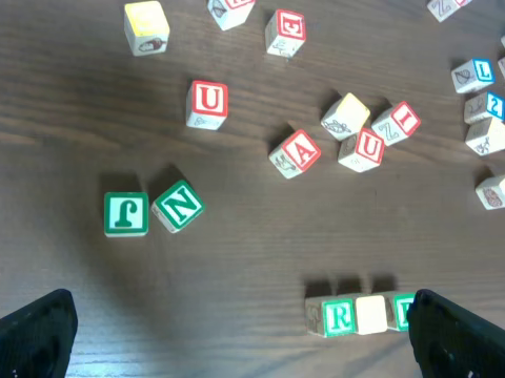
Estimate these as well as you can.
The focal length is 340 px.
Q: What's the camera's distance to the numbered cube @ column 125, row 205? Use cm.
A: 24.7
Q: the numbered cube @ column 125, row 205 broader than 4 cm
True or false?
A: false
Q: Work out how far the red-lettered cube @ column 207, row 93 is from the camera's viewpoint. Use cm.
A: 28.6
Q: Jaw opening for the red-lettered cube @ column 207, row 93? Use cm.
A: 3.4
